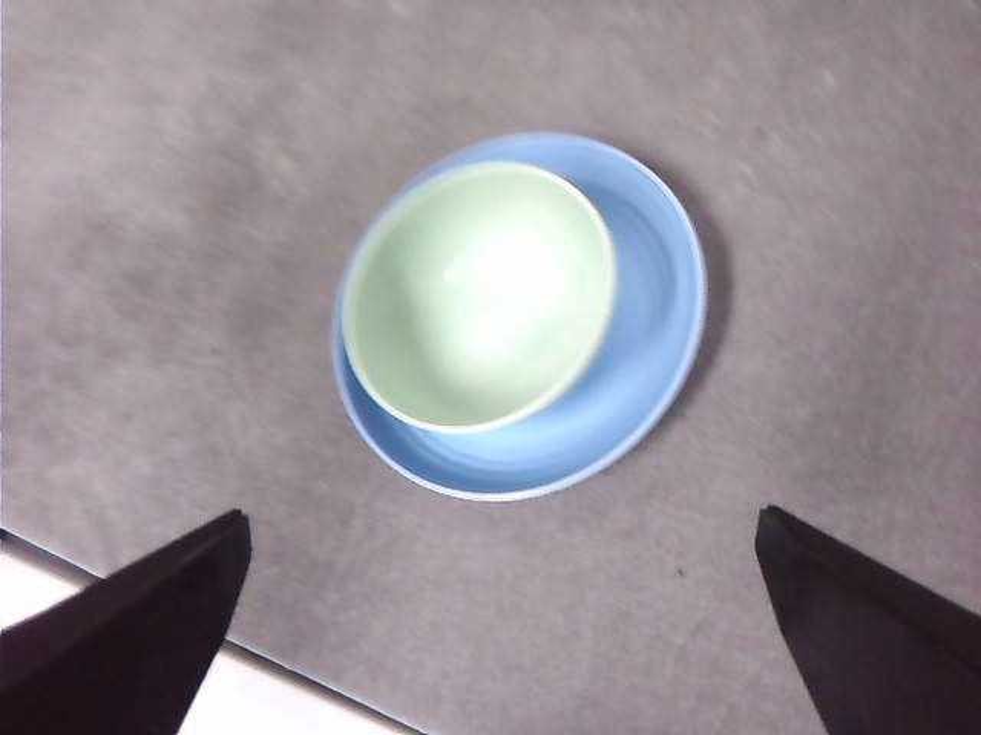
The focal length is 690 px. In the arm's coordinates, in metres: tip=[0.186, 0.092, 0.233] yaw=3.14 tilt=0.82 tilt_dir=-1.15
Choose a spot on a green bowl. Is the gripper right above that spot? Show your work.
Green bowl: at (482, 282)
Going straight down, the gripper lands at: (697, 591)
Gap right in the image ≈ -0.099 m
Gap up in the image ≈ 0.163 m
Image right, in the arm's axes = (cos(yaw), sin(yaw)) = (cos(3.14), sin(3.14)) = (-1.000, 0.002)
Image up, in the arm's axes = (-sin(yaw), cos(yaw)) = (-0.002, -1.000)
Move = gap right · image right + gap up · image up = -0.099 · (-1.000, 0.002) + 0.163 · (-0.002, -1.000) = (0.099, -0.163) m
New position = tip + move = (0.186, 0.092) + (0.099, -0.163) = (0.285, -0.071) m
Length of the move = √(0.099² + (-0.163)²) = 0.191 m
Lined up (within 0.02 m)? 0.191 ≥ 0.02, so no
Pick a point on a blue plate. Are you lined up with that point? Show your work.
Blue plate: at (540, 455)
Going straight down, the gripper lands at: (697, 591)
Gap right in the image ≈ -0.070 m
Gap up in the image ≈ 0.065 m
Image right, in the arm's axes = (cos(yaw), sin(yaw)) = (cos(3.14), sin(3.14)) = (-1.000, 0.002)
Image up, in the arm's axes = (-sin(yaw), cos(yaw)) = (-0.002, -1.000)
Move = gap right · image right + gap up · image up = -0.070 · (-1.000, 0.002) + 0.065 · (-0.002, -1.000) = (0.070, -0.065) m
New position = tip + move = (0.186, 0.092) + (0.070, -0.065) = (0.256, 0.027) m
Length of the move = √(0.070² + (-0.065)²) = 0.096 m
Lined up (within 0.02 m)? 0.096 ≥ 0.02, so no
